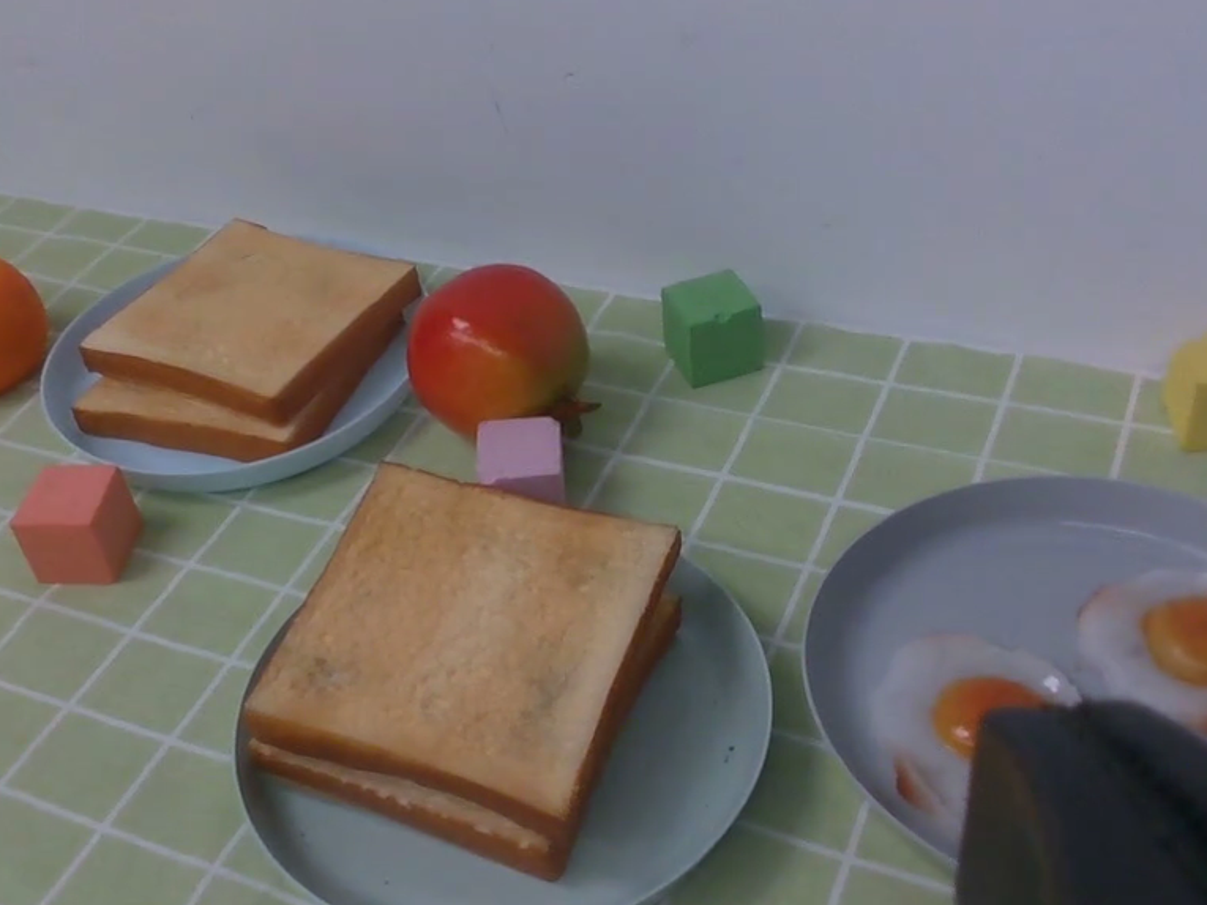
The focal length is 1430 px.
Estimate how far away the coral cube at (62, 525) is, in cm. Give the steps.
Actual size ≈ 5.2 cm
Edges: (10, 525), (141, 525)
Apparent size = 141 − 10 = 131 px
Distance = focal length × actual size / apparent size = 1430 × 5.2 / 131 = 56.8 cm
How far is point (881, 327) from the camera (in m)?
0.655
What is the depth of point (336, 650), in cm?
48.6
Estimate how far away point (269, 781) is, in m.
0.496
